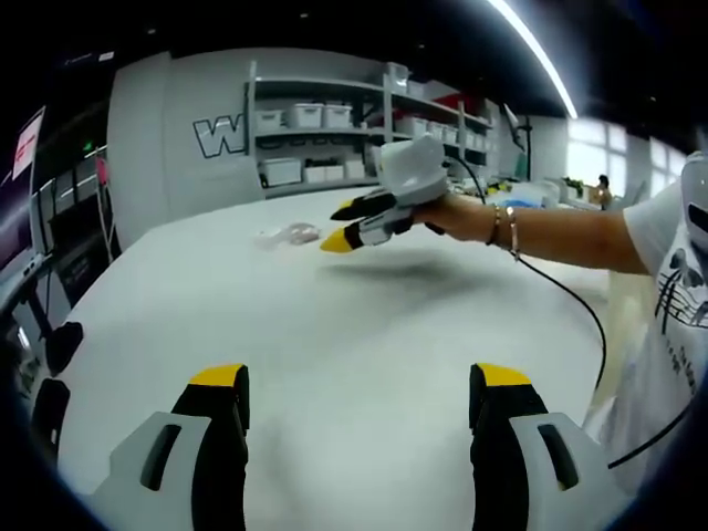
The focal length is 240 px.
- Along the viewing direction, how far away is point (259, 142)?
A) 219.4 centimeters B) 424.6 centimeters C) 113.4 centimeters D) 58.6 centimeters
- A) 219.4 centimeters
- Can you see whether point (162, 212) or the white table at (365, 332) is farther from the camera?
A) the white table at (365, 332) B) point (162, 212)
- B) point (162, 212)
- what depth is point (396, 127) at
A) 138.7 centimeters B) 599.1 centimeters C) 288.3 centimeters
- C) 288.3 centimeters
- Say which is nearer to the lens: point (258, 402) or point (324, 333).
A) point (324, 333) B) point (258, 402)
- B) point (258, 402)
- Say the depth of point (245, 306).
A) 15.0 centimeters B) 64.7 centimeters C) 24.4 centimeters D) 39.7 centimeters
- C) 24.4 centimeters
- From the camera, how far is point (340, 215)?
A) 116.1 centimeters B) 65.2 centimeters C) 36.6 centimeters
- C) 36.6 centimeters
